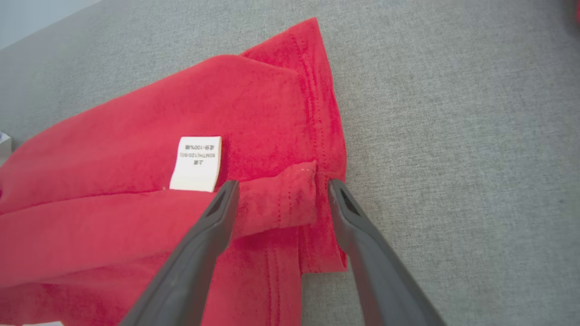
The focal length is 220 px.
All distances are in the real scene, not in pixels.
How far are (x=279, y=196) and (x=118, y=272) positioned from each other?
11.7 cm

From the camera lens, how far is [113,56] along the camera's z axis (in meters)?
0.209

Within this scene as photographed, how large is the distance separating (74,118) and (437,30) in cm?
25.5

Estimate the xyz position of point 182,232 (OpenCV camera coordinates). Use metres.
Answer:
(-0.052, 0.025, 0.106)

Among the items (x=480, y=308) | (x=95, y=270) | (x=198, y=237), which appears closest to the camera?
(x=198, y=237)

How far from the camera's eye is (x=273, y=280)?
0.120 metres

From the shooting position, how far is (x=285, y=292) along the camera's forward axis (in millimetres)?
120

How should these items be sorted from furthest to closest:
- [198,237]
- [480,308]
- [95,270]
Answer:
[95,270], [480,308], [198,237]

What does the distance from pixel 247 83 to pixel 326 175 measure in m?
0.069

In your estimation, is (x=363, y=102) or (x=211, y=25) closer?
(x=363, y=102)

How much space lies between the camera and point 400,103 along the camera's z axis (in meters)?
0.134

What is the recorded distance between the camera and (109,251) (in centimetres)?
11.2

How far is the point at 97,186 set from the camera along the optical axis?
0.126 metres

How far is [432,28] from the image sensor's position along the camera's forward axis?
0.144 m

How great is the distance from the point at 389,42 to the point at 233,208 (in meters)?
0.149

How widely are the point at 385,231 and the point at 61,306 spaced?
8.03 inches

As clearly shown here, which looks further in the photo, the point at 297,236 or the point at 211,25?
the point at 211,25

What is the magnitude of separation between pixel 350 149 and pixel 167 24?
0.697ft

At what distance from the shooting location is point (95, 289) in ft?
0.461

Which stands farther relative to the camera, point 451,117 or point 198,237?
point 451,117

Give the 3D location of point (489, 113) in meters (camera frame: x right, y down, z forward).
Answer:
(0.115, -0.038, 0.123)

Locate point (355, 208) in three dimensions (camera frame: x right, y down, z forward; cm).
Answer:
(2.7, 1.2, 8.9)

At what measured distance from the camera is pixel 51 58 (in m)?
0.244
